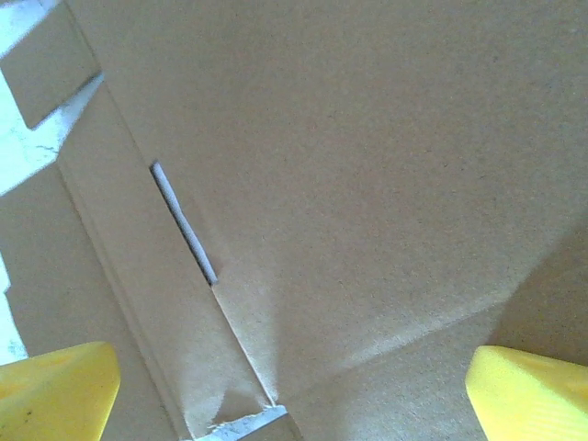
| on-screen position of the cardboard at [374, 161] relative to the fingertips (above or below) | above |
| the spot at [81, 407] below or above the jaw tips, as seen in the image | below |
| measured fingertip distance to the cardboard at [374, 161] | 5.9 centimeters |
